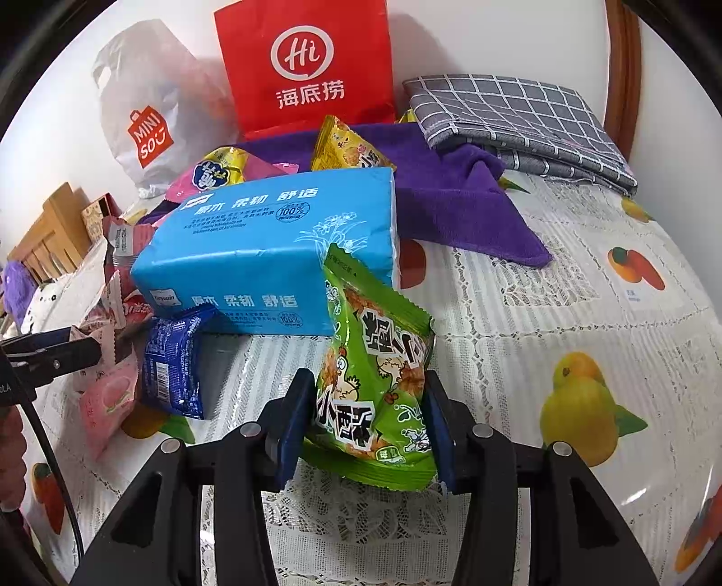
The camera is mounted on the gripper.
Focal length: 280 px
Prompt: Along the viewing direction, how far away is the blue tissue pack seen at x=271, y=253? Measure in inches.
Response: about 4 inches

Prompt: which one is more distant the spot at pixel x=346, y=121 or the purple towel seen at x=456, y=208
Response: the spot at pixel x=346, y=121

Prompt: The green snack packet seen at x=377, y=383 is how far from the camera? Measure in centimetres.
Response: about 8 centimetres

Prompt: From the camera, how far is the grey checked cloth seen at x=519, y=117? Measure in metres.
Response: about 0.28 metres

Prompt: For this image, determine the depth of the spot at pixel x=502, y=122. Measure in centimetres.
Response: about 25 centimetres

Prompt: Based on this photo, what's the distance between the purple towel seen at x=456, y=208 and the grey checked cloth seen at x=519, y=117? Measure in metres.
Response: about 0.27 metres

